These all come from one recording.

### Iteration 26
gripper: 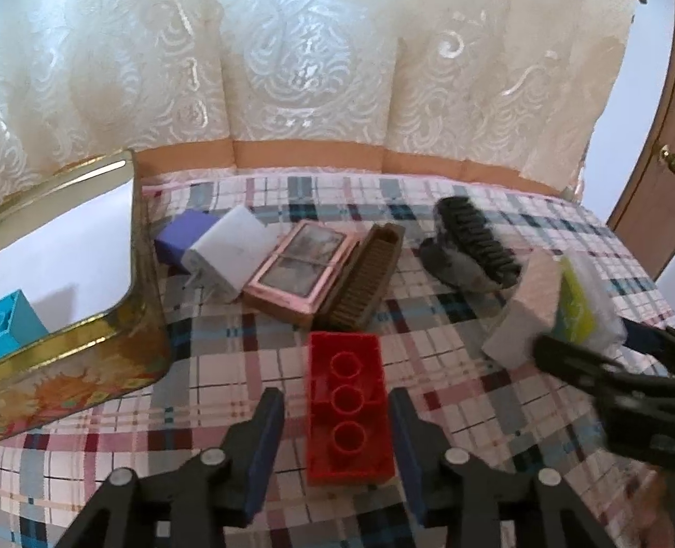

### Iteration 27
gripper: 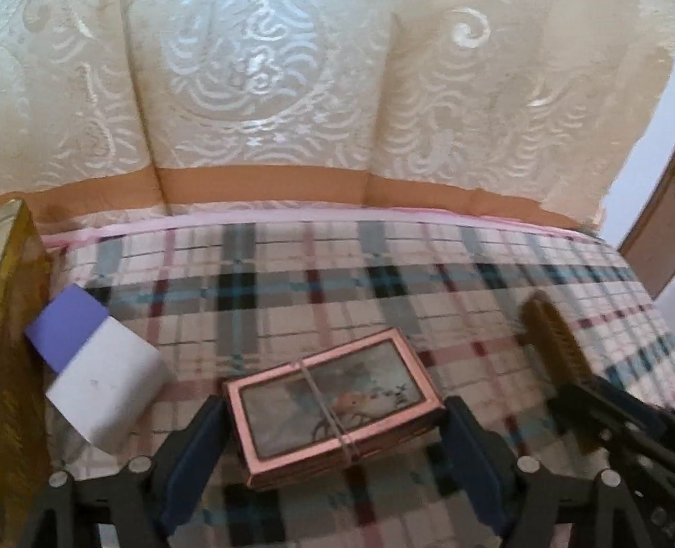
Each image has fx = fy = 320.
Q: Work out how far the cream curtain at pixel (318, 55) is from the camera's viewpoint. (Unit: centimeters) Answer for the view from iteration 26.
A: That's 22.1 centimeters.
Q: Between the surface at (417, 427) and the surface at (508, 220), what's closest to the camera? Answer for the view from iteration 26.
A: The surface at (417, 427), I think.
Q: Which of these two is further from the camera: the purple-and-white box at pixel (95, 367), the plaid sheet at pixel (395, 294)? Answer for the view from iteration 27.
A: It would be the plaid sheet.
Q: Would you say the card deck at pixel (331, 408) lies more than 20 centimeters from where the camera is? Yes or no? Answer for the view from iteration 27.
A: No.
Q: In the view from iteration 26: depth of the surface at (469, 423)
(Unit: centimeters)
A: That's 13.4 centimeters.
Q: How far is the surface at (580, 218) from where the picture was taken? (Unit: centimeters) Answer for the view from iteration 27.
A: Depth: 30.6 centimeters.
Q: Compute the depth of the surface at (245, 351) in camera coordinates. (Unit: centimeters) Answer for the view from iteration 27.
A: Depth: 13.7 centimeters.
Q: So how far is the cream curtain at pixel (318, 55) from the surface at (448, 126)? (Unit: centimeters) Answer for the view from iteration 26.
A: Somewhere around 15.4 centimeters.
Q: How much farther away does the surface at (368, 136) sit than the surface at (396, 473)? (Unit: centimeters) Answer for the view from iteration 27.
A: My estimate is 9.3 centimeters.
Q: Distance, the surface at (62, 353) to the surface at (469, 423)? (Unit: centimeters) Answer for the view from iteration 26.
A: About 18.7 centimeters, straight-line.
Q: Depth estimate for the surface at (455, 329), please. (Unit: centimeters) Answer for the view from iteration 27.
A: 16.8 centimeters or so.
